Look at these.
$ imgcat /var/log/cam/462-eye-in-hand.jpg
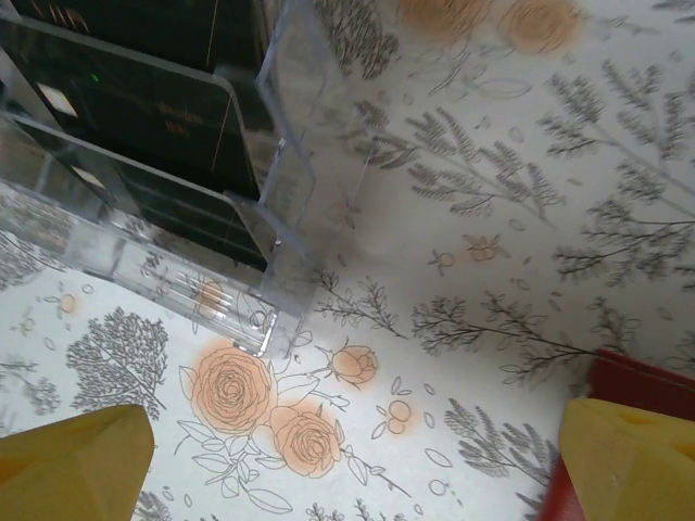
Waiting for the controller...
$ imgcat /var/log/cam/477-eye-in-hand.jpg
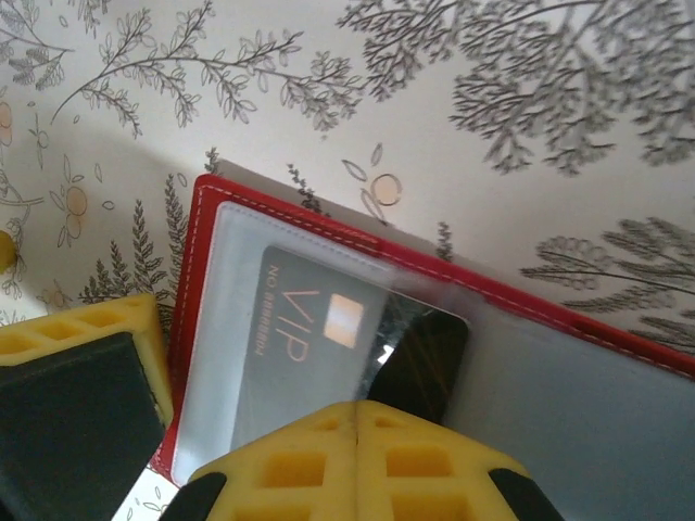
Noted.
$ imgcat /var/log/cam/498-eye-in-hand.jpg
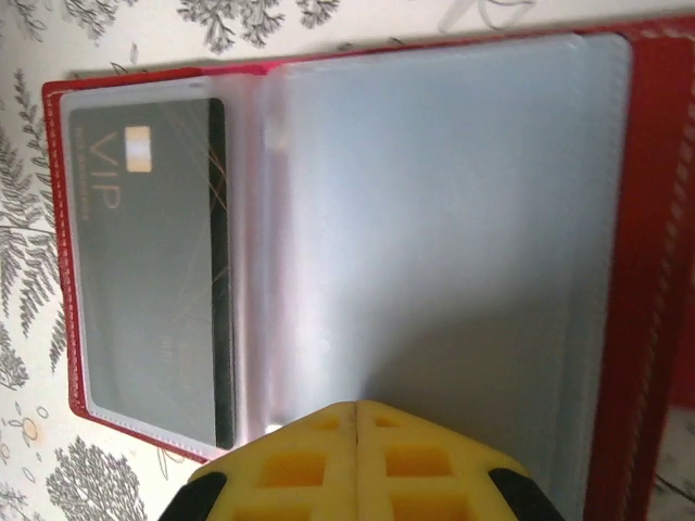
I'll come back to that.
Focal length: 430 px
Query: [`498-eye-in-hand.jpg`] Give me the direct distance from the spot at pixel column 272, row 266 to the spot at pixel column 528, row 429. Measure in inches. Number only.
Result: 2.5
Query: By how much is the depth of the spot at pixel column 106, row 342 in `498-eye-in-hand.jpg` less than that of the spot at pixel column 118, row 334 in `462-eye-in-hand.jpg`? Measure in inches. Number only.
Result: 3.1
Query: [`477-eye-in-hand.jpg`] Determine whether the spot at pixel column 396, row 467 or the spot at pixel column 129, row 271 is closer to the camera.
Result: spot at pixel column 396, row 467
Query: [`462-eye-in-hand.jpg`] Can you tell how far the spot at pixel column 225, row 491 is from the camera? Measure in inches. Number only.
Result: 7.3
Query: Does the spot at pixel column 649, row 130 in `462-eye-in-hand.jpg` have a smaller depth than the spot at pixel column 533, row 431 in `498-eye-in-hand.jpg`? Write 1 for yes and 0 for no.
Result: 0
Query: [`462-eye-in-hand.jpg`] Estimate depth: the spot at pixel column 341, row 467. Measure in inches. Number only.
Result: 6.9
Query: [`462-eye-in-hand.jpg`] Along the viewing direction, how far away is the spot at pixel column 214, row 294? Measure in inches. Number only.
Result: 7.6
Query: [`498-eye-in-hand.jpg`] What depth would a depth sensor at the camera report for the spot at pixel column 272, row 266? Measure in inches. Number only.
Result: 4.0
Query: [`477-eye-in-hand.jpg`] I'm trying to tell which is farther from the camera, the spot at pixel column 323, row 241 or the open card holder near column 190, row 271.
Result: open card holder near column 190, row 271
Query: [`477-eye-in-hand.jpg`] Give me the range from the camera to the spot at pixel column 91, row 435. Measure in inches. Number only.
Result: 3.9
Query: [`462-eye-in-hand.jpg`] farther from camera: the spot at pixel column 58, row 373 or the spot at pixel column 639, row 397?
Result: spot at pixel column 58, row 373
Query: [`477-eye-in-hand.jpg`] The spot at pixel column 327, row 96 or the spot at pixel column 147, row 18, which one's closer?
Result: spot at pixel column 327, row 96
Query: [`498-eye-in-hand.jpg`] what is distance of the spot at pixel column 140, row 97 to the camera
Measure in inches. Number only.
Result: 4.0
